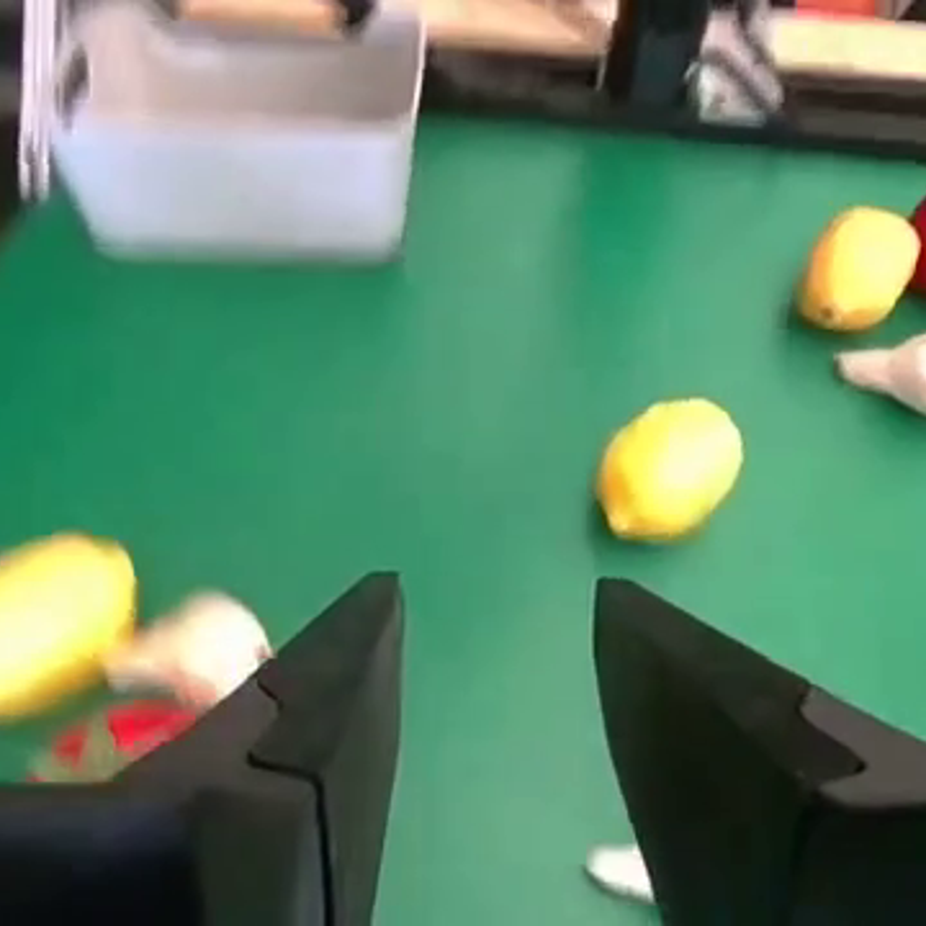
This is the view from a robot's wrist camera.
(1) Is the measured width of the lemon at (x=670, y=464) below 100 mm?
Solution: yes
(2) To sit in the horizontal centre of the image, should the lemon at (x=670, y=464) move right or left?
Solution: left
